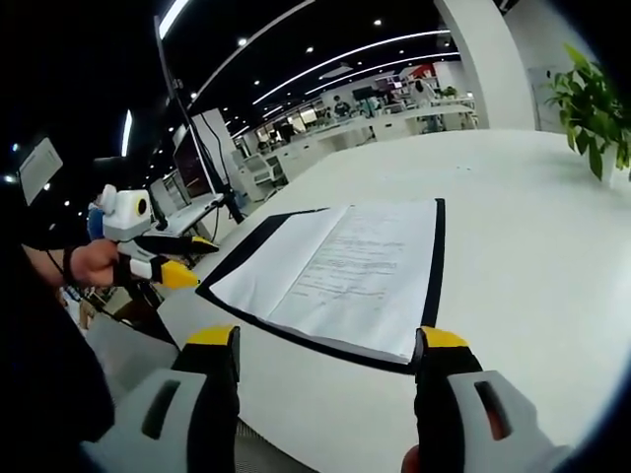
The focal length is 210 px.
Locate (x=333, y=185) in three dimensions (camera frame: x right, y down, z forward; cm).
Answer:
(3.2, -17.4, 63.6)

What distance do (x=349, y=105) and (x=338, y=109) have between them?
0.404 meters

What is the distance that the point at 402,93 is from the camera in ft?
11.875

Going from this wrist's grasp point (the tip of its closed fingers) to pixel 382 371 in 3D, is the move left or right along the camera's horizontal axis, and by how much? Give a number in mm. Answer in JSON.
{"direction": "right", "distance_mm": 50}

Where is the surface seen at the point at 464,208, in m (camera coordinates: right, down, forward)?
(0.245, -0.058, 0.299)

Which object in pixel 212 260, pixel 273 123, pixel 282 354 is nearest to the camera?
pixel 282 354

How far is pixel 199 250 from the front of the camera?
0.288 meters

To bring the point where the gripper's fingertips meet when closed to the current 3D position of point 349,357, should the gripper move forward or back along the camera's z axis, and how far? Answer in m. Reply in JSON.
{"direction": "forward", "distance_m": 0.061}

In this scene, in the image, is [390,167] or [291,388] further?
[390,167]

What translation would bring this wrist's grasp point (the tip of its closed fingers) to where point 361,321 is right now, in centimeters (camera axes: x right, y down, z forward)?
(3.5, 2.1, 7.6)

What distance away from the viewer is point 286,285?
0.307m

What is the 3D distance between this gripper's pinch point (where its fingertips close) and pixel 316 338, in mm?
96

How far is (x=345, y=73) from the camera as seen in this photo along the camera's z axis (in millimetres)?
4653

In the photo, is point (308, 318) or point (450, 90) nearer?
point (308, 318)

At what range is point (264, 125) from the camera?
16.221 feet

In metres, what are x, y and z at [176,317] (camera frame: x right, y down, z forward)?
(-0.328, 0.171, 0.360)

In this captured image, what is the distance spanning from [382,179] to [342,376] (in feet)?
1.602

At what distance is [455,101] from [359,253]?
5.108 metres

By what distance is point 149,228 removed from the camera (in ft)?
0.793

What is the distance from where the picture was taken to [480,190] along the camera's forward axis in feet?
1.046

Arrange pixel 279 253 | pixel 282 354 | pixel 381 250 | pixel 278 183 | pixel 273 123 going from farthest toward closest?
pixel 273 123 > pixel 278 183 > pixel 279 253 > pixel 381 250 > pixel 282 354

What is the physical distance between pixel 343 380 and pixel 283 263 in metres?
0.236

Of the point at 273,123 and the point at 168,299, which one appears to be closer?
the point at 168,299

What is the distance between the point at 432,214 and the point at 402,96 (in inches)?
186.73

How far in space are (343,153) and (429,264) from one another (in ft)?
3.134

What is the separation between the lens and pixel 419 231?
0.957 feet

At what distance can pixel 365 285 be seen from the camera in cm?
24.7
